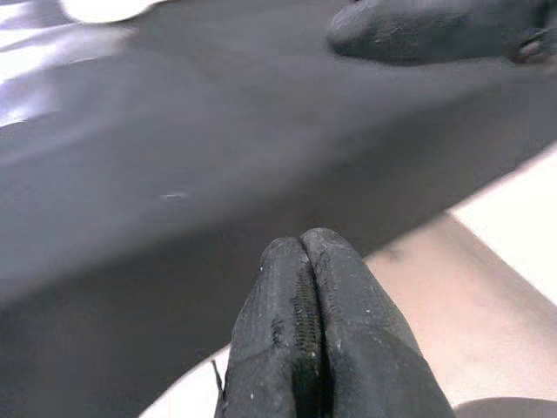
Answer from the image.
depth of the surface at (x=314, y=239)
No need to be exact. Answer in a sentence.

In this image, the depth of the surface at (x=314, y=239) is roughly 84 millimetres.

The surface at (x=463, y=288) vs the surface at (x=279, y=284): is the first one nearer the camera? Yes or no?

No.

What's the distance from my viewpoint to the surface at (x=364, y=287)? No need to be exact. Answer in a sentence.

From the lens, the surface at (x=364, y=287) is about 67 millimetres away.

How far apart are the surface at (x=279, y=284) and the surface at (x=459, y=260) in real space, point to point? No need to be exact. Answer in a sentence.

The straight-line distance between the surface at (x=279, y=284) and the surface at (x=459, y=260) is 945 millimetres.

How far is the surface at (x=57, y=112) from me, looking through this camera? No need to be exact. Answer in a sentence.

From the lens, the surface at (x=57, y=112) is about 221 millimetres away.

